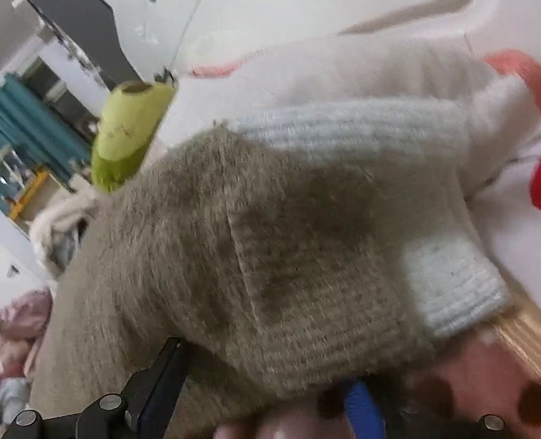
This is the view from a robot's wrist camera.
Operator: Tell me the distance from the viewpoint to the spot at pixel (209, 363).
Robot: approximately 10.2 centimetres
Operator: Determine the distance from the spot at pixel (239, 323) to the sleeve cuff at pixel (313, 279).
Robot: approximately 2.8 centimetres
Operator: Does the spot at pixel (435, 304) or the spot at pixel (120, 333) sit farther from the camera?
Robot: the spot at pixel (120, 333)
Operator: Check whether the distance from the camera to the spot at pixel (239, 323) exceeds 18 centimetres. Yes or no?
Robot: no
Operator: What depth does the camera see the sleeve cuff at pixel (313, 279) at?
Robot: approximately 9.2 centimetres
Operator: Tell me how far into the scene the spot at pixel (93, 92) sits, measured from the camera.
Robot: approximately 250.9 centimetres
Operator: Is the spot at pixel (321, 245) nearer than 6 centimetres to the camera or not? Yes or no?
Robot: no
